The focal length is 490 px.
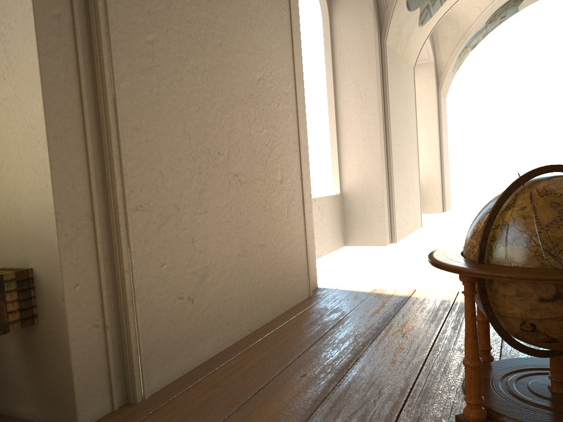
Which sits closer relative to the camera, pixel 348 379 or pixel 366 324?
pixel 348 379

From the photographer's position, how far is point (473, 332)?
238 centimetres

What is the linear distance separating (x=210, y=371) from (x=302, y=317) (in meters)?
1.59

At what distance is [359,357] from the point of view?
3.96 meters

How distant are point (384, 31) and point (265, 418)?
897 centimetres

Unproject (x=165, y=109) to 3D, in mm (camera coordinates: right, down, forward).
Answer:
(-893, -859, 3745)

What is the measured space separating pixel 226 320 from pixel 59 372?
5.35 feet

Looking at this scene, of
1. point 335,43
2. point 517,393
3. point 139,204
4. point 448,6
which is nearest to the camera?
point 517,393

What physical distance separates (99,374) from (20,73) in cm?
195

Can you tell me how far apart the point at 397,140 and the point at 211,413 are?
349 inches

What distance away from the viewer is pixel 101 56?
3206mm

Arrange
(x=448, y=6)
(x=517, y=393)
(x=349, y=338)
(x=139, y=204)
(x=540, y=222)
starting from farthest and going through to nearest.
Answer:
(x=448, y=6), (x=349, y=338), (x=139, y=204), (x=517, y=393), (x=540, y=222)

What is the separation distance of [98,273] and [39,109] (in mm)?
1083

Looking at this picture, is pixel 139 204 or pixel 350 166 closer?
pixel 139 204

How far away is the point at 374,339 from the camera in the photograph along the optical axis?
14.3ft

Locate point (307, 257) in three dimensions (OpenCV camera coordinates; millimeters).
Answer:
(327, 467, 6110)

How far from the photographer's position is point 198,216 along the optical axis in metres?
4.09

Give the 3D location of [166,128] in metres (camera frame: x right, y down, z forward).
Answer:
(-0.88, -0.71, 3.76)

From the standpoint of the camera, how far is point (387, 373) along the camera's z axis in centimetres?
358

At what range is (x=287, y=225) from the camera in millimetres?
5628

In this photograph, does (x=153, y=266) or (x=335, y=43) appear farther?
(x=335, y=43)

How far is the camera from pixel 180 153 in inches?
153

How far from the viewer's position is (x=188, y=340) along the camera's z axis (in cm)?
391
